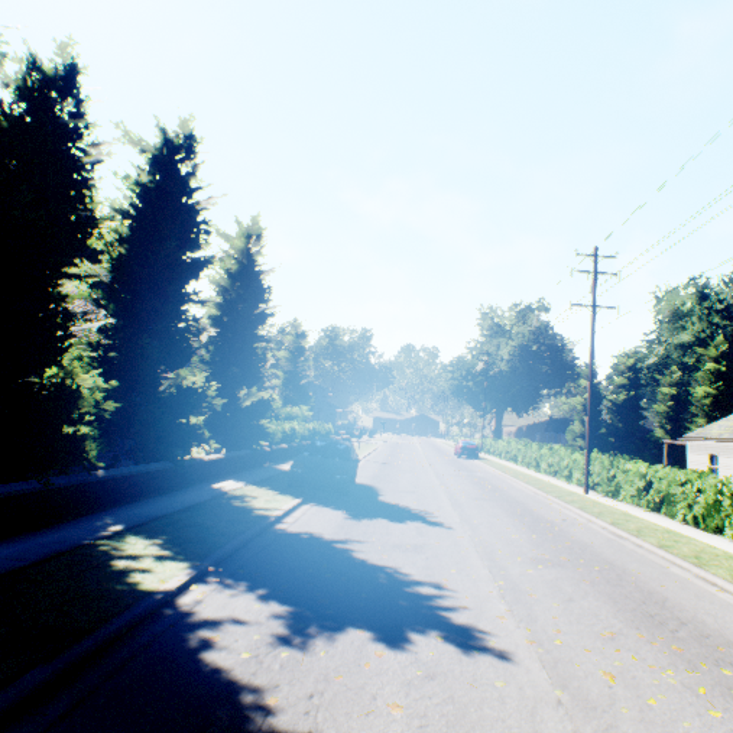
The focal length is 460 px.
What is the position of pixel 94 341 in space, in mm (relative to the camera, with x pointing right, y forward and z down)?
(-7621, 13598, -690)

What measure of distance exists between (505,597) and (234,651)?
13.1 ft

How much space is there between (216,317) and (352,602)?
14624 mm

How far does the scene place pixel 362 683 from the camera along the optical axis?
14.1 feet

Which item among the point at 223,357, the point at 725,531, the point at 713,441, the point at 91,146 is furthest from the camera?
the point at 713,441

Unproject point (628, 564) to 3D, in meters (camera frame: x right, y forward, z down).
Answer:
(5.45, 9.28, 4.12)

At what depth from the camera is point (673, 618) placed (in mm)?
6474

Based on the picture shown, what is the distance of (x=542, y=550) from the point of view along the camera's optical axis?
988 cm

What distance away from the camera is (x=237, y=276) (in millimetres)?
20077

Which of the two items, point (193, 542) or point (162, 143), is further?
point (162, 143)

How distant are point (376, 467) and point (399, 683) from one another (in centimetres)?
2124

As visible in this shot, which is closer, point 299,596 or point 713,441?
point 299,596

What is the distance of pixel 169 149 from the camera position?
14156 mm

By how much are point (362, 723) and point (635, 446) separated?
187 feet

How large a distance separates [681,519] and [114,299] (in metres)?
18.7

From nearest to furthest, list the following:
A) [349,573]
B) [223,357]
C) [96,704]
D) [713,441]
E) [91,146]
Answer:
[96,704]
[349,573]
[91,146]
[223,357]
[713,441]

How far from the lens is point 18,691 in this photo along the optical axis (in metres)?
3.73

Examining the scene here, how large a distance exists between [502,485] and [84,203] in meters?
19.9

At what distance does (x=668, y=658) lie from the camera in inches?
204

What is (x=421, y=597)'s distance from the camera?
654cm

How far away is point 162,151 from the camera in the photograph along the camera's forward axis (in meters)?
13.7

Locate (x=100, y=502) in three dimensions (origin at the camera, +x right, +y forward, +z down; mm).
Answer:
(-5477, 9993, 2821)

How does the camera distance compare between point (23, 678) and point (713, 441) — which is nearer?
point (23, 678)
